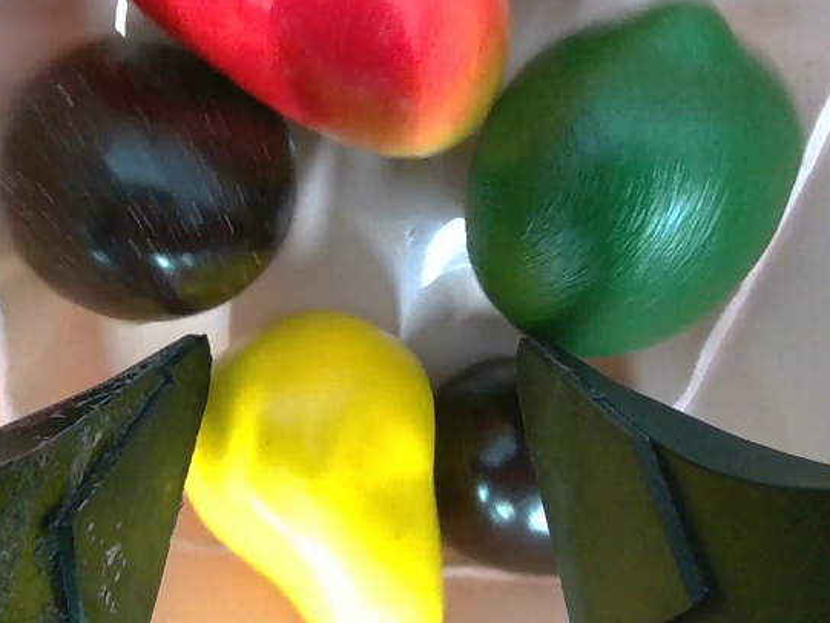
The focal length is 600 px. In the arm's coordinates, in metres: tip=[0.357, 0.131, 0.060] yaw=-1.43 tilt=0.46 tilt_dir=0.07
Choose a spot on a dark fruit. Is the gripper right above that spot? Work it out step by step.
Dark fruit: pixel (149, 174)
Where the gripper would land: (363, 341)
Gap right in the picture ≈ -0.042 m
Gap up in the picture ≈ 0.046 m
Picture right, in the arm's axes = (cos(yaw), sin(yaw)) = (cos(-1.43), sin(-1.43)) = (0.140, -0.990)
Picture up, in the arm's axes = (-sin(yaw), cos(yaw)) = (0.990, 0.140)
Move = gap right · picture right + gap up · picture up = -0.042 · (0.140, -0.990) + 0.046 · (0.990, 0.140) = (0.040, 0.048) m
Target = tip + move = (0.357, 0.131) + (0.040, 0.048) = (0.397, 0.179) m
Distance to move = √(0.040² + 0.048²) = 0.062 m
Lined up (within 0.02 m)? 0.062 ≥ 0.02, so no
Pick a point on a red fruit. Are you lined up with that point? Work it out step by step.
Red fruit: pixel (350, 2)
Where the gripper would land: (363, 341)
Gap right in the picture ≈ -0.002 m
Gap up in the picture ≈ 0.077 m
Picture right, in the arm's axes = (cos(yaw), sin(yaw)) = (cos(-1.43), sin(-1.43)) = (0.140, -0.990)
Picture up, in the arm's axes = (-sin(yaw), cos(yaw)) = (0.990, 0.140)
Move = gap right · picture right + gap up · picture up = -0.002 · (0.140, -0.990) + 0.077 · (0.990, 0.140) = (0.076, 0.013) m
Target = tip + move = (0.357, 0.131) + (0.076, 0.013) = (0.433, 0.144) m
Distance to move = √(0.076² + 0.013²) = 0.077 m
Lined up (within 0.02 m)? 0.077 ≥ 0.02, so no
